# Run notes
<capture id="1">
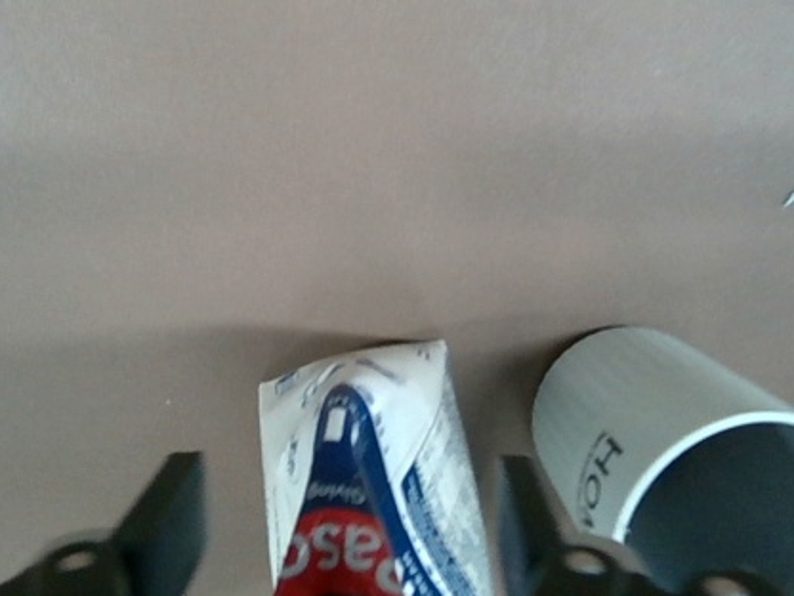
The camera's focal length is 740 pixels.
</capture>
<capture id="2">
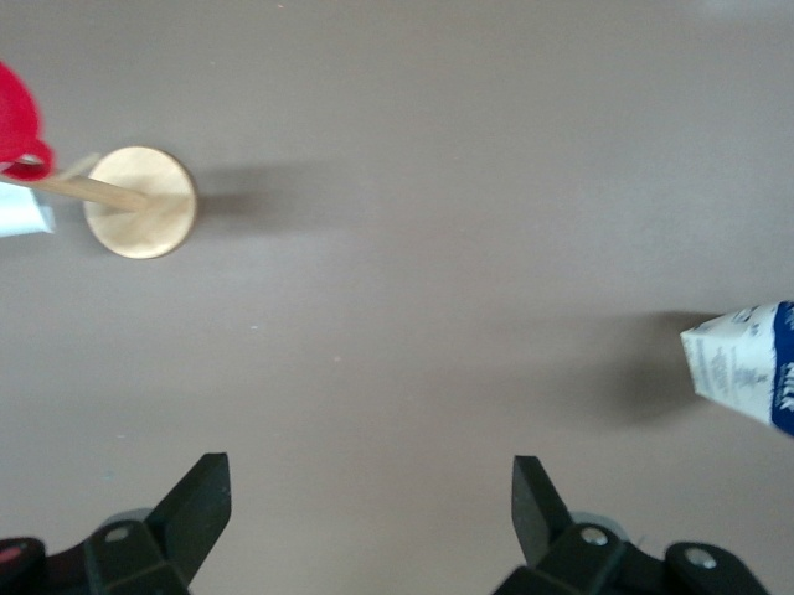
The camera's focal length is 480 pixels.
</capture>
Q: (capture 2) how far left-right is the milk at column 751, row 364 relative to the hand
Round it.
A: About 34 cm right, I think.
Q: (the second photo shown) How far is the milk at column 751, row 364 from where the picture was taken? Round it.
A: The milk at column 751, row 364 sits about 44 cm away.
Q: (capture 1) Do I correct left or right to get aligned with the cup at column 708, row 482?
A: Easy: right.
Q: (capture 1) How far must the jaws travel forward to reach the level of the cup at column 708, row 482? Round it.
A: The cup at column 708, row 482 is 12 cm ahead.
